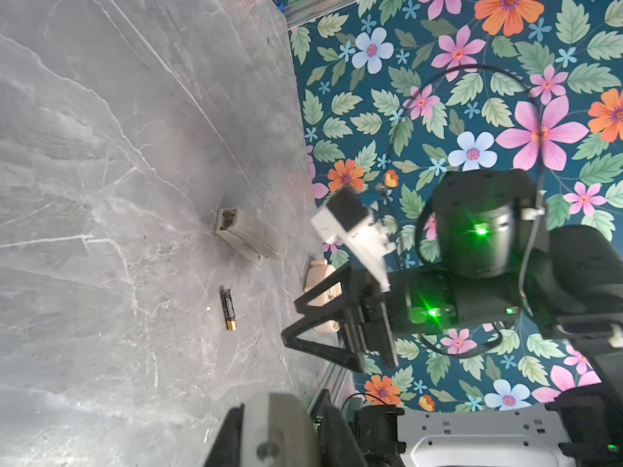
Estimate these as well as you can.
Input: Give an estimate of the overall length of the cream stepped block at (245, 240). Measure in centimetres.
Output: 9.9 cm or so.
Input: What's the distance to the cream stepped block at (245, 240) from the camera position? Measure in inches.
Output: Approximately 15.7 in.
